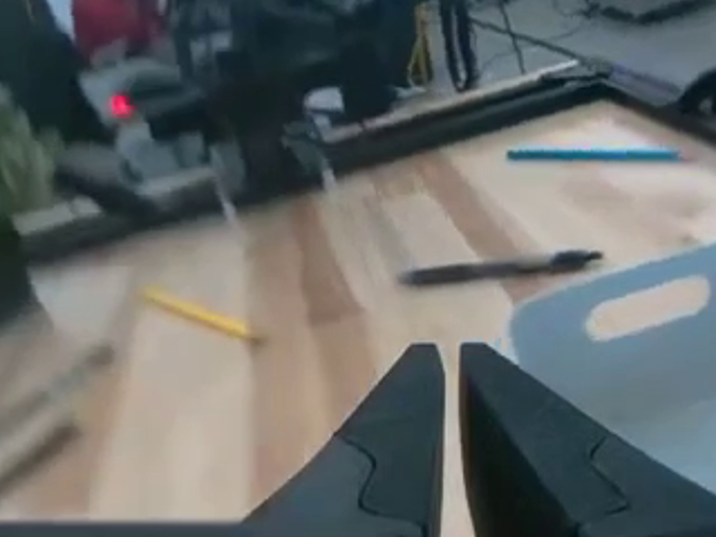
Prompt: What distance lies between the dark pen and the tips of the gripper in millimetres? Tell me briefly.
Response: Approximately 394mm.

